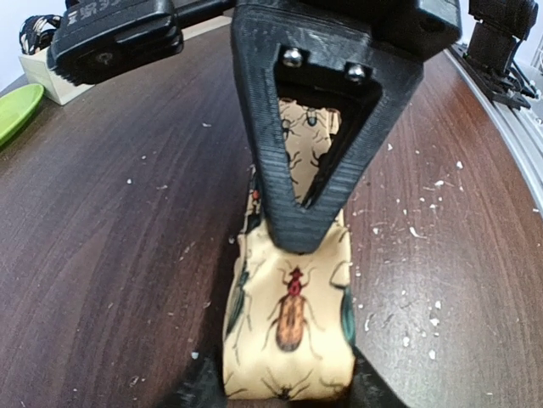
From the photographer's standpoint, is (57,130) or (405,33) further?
(57,130)

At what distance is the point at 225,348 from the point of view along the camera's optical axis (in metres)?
0.08

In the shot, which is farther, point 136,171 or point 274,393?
point 136,171

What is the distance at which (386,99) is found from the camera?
3.26 inches

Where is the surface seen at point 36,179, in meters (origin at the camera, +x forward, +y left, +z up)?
(0.159, 0.180, 0.024)

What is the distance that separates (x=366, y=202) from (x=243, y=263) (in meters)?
0.08

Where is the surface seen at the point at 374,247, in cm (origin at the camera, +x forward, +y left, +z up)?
(13.0, -4.5, -1.7)

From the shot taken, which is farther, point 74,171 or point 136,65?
point 74,171

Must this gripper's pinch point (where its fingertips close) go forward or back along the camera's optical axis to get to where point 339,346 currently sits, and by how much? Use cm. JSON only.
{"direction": "back", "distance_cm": 1.9}

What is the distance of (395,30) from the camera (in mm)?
70

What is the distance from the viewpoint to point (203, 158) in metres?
0.17

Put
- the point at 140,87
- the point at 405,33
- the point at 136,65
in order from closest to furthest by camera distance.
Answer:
the point at 405,33, the point at 136,65, the point at 140,87

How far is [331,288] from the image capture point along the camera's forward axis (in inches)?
3.37

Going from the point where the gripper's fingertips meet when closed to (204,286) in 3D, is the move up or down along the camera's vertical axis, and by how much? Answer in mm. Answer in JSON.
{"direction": "up", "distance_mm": 22}

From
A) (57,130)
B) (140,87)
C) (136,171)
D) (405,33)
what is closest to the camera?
(405,33)

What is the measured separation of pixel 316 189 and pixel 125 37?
86 millimetres

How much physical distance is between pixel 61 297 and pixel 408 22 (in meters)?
0.18

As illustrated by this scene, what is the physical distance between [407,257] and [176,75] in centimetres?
25.7

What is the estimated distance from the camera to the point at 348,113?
103 mm

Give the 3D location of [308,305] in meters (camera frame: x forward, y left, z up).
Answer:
(0.082, -0.009, -0.028)

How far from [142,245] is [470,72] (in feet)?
1.33

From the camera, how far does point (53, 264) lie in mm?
118

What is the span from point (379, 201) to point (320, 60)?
0.298 feet

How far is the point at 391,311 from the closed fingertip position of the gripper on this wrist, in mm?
51

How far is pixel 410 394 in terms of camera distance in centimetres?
8.7

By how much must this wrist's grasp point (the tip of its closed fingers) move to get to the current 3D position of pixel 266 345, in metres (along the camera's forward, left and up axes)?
(-0.018, 0.004, 0.015)

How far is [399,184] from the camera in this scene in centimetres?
15.6
